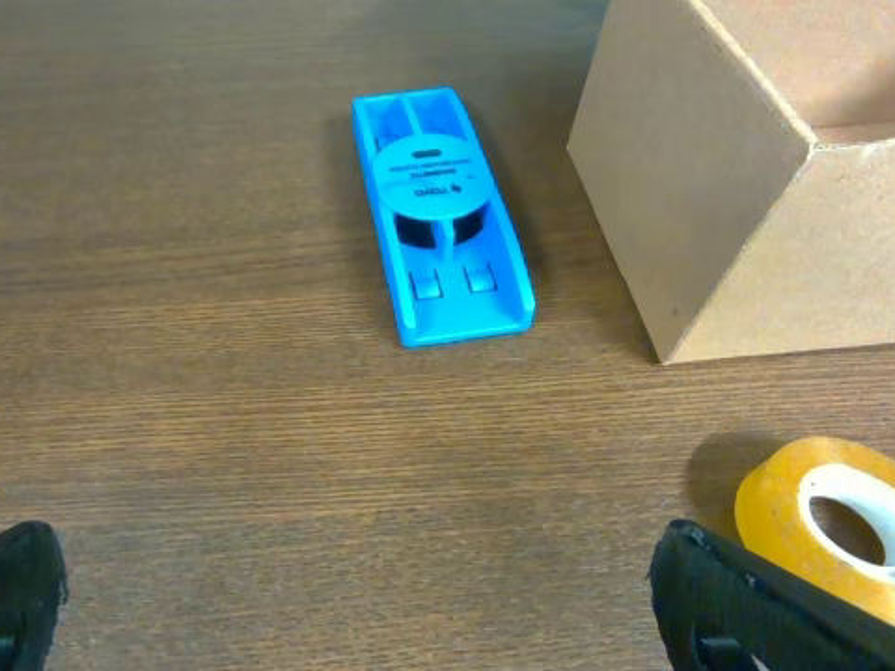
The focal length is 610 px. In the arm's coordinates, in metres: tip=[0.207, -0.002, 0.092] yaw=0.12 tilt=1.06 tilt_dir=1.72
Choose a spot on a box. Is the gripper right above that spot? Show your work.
Box: pixel (767, 142)
Where the gripper would land: (374, 649)
Offset right in the image ≈ 0.110 m
Offset up in the image ≈ 0.113 m
Image right, in the arm's axes = (cos(yaw), sin(yaw)) = (cos(0.12), sin(0.12)) = (0.993, 0.120)
Image up, in the arm's axes = (-sin(yaw), cos(yaw)) = (-0.120, 0.993)
Move = offset right × image right + offset up × image up = 0.110 × (0.993, 0.120) + 0.113 × (-0.120, 0.993) = (0.096, 0.125) m
Target = tip + move = (0.207, -0.002) + (0.096, 0.125) = (0.303, 0.123) m
Distance to move = √(0.096² + 0.125²) = 0.158 m
Lined up (within 0.02 m)? 0.158 ≥ 0.02, so no
